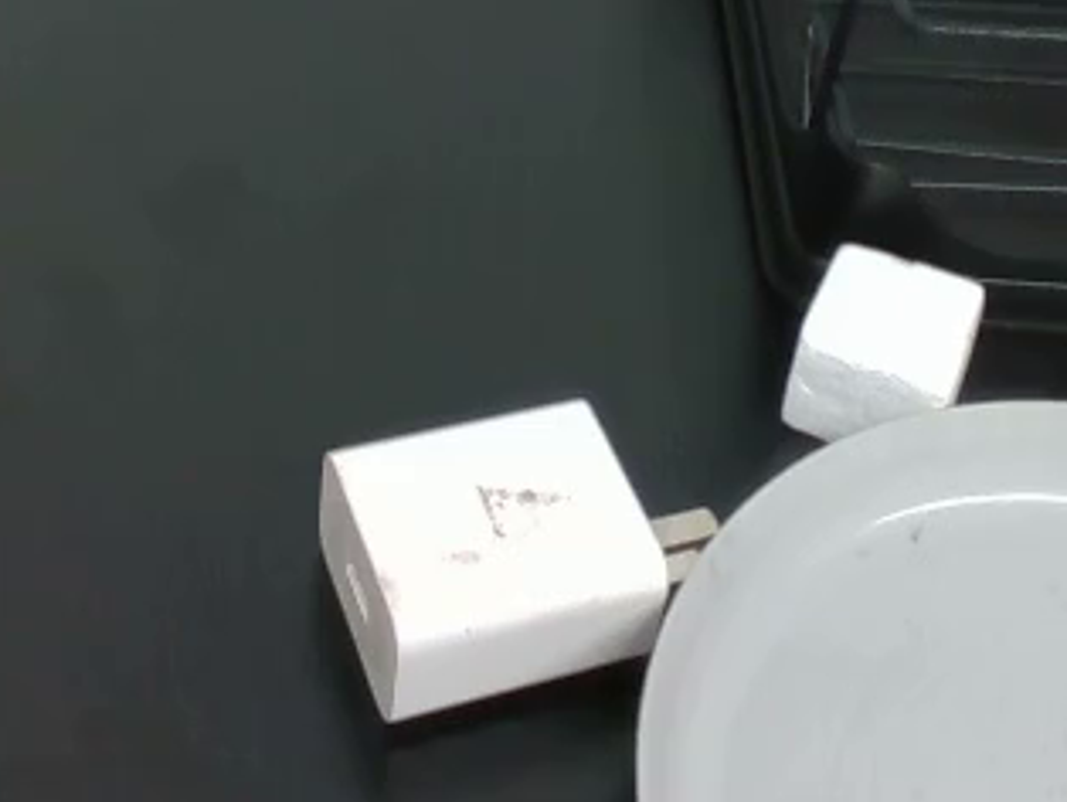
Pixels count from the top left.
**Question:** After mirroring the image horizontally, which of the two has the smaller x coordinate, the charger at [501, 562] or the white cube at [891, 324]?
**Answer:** the white cube

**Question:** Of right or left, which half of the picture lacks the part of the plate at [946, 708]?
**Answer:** left

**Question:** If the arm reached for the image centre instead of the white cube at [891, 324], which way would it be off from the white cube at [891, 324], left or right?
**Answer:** left

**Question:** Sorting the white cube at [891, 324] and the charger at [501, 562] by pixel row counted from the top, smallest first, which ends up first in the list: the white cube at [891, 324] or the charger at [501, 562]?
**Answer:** the white cube

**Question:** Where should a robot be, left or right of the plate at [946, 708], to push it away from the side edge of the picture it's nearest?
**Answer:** right

